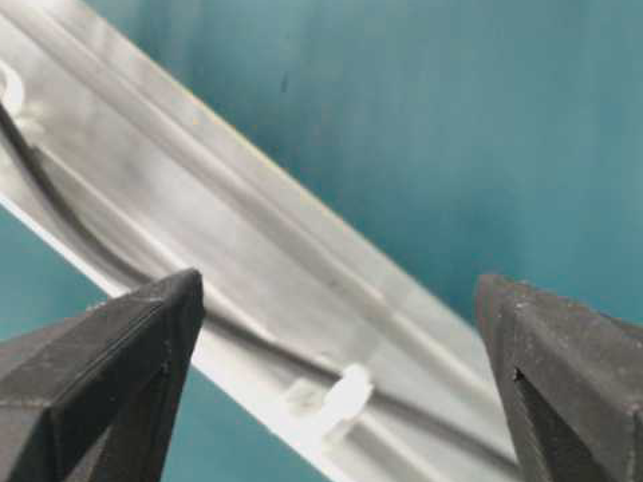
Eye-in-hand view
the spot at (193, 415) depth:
27 centimetres
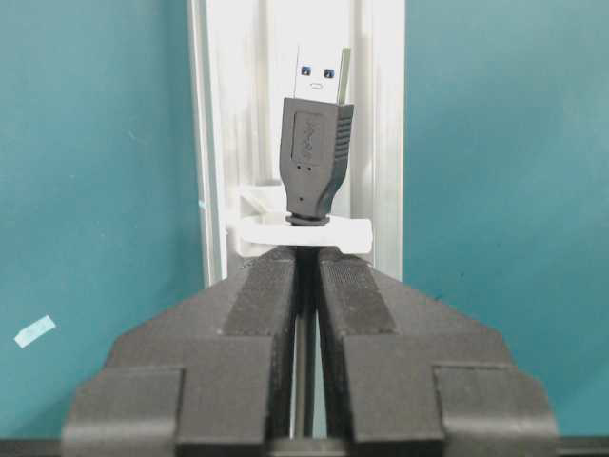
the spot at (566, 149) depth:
25 centimetres
